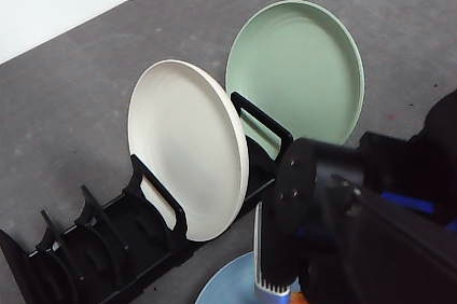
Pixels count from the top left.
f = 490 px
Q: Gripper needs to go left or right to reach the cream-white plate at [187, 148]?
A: Right for the cream-white plate at [187, 148].
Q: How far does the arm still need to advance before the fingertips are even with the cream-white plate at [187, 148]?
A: Around 392 mm to go.
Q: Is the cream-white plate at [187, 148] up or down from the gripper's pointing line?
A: The gripper should go down.
